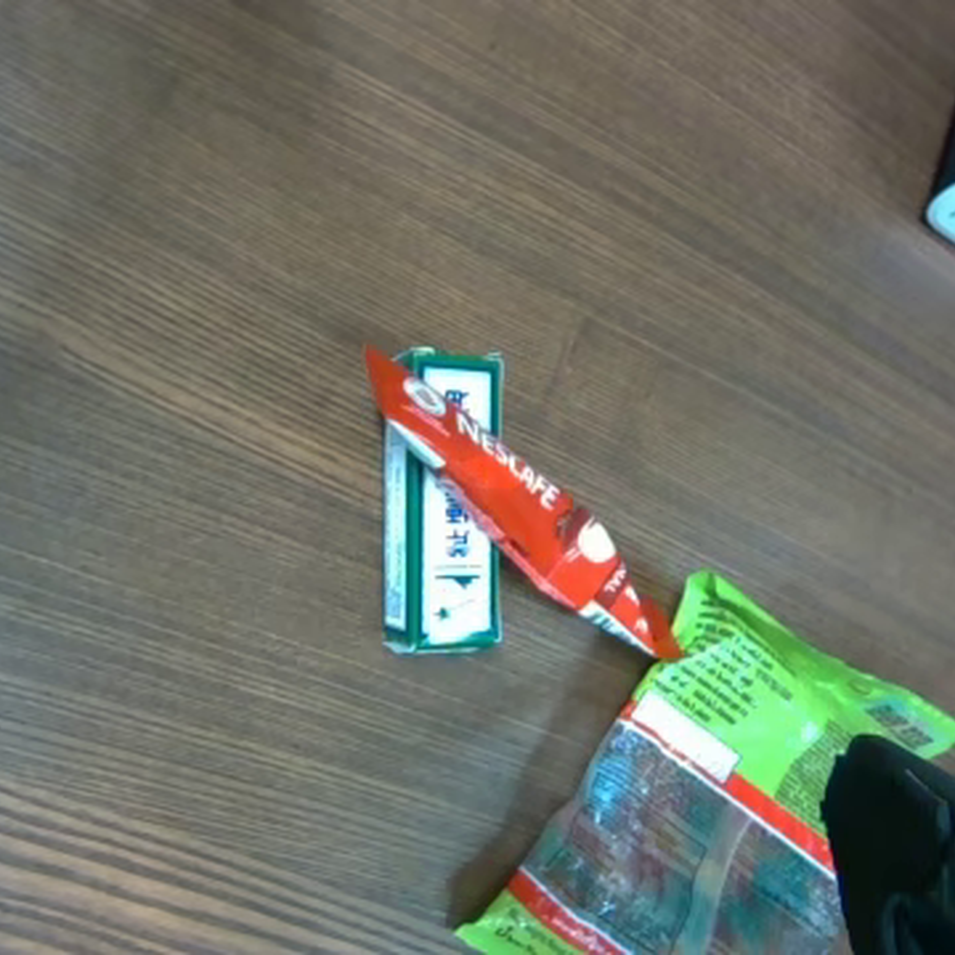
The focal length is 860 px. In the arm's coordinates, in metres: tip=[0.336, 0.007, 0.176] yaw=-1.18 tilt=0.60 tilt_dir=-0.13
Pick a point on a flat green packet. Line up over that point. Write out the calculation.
Flat green packet: at (444, 542)
Where the gripper would land: (208, 615)
Gap right in the picture ≈ 0.070 m
Gap up in the picture ≈ 0.024 m
Picture right, in the arm's axes = (cos(yaw), sin(yaw)) = (cos(-1.18), sin(-1.18)) = (0.381, -0.925)
Picture up, in the arm's axes = (-sin(yaw), cos(yaw)) = (0.925, 0.381)
Move = gap right · picture right + gap up · picture up = 0.070 · (0.381, -0.925) + 0.024 · (0.925, 0.381) = (0.049, -0.056) m
Target = tip + move = (0.336, 0.007) + (0.049, -0.056) = (0.385, -0.049) m
Length of the move = √(0.049² + (-0.056)²) = 0.074 m
Already lined up (within 0.02 m)? 0.074 ≥ 0.02, so no
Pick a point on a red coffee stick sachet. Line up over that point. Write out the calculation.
Red coffee stick sachet: at (513, 505)
Where the gripper would land: (208, 615)
Gap right in the picture ≈ 0.092 m
Gap up in the picture ≈ 0.036 m
Picture right, in the arm's axes = (cos(yaw), sin(yaw)) = (cos(-1.18), sin(-1.18)) = (0.381, -0.925)
Picture up, in the arm's axes = (-sin(yaw), cos(yaw)) = (0.925, 0.381)
Move = gap right · picture right + gap up · picture up = 0.092 · (0.381, -0.925) + 0.036 · (0.925, 0.381) = (0.068, -0.071) m
Target = tip + move = (0.336, 0.007) + (0.068, -0.071) = (0.404, -0.064) m
Length of the move = √(0.068² + (-0.071)²) = 0.098 m
Already lined up (within 0.02 m)? 0.098 ≥ 0.02, so no
